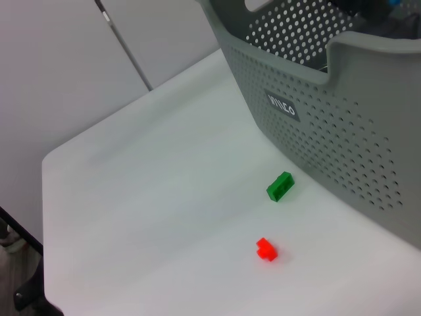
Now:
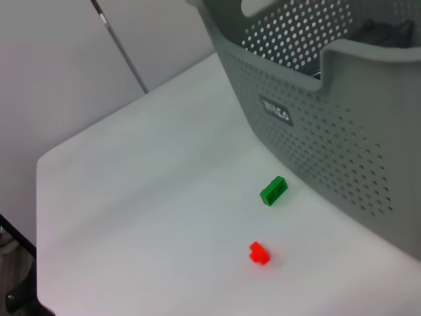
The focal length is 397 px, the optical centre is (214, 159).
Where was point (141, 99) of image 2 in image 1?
[145, 96]
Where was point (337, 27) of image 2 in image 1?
[342, 22]
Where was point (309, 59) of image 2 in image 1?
[314, 54]
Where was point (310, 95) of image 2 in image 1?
[316, 89]
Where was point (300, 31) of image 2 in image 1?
[305, 26]
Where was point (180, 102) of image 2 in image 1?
[185, 99]
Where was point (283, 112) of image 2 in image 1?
[289, 107]
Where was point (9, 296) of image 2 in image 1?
[17, 294]
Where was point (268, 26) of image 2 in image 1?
[272, 20]
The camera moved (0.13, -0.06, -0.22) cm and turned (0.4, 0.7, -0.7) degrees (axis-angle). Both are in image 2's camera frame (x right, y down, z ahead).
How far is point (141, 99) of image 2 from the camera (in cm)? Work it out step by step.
In image 1: (145, 96)
Lens distortion: small
Corrected for the turn = (145, 96) rotated by (-0.4, -0.7, 0.7) degrees = (141, 98)
Disparity in y = 98 - 99 = -1 px, too small to triangulate
Estimated depth ≈ 79.9 cm
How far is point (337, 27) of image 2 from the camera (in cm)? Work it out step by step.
In image 1: (342, 22)
Lens distortion: small
Corrected for the turn = (342, 22) rotated by (-0.4, -0.7, 0.7) degrees = (338, 27)
Disparity in x = 338 - 337 = 1 px, too small to triangulate
Estimated depth ≈ 56.1 cm
